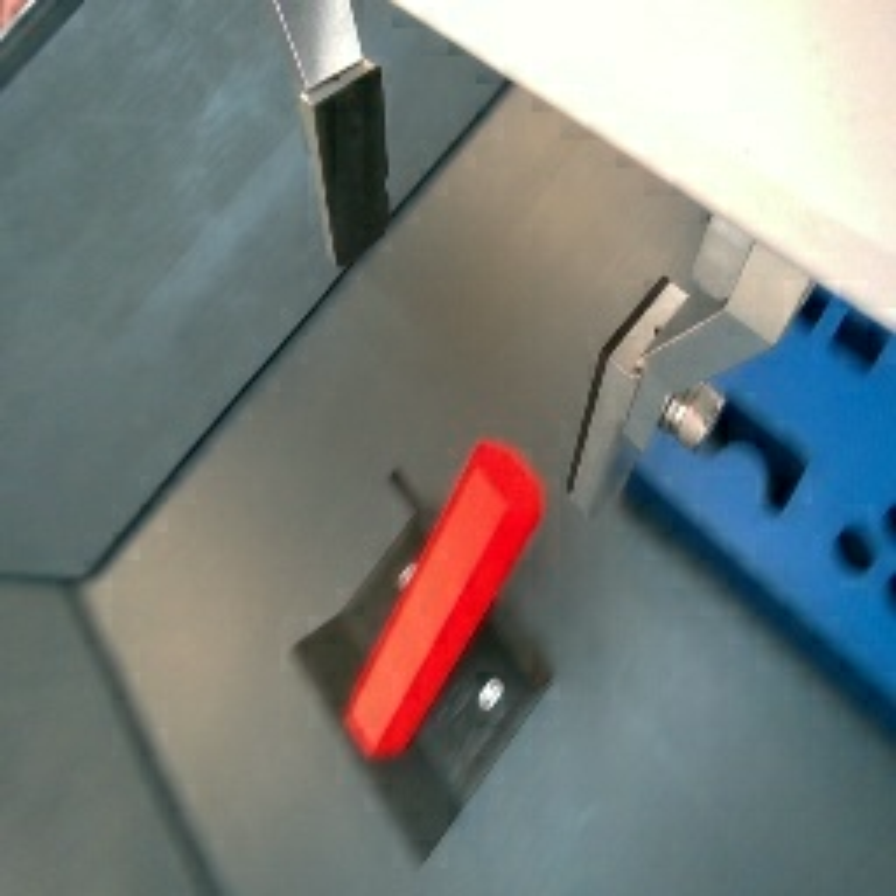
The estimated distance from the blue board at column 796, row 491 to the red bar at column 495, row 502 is seventeen centimetres.
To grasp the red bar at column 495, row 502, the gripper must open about four centimetres.
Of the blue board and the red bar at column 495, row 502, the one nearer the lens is the red bar.
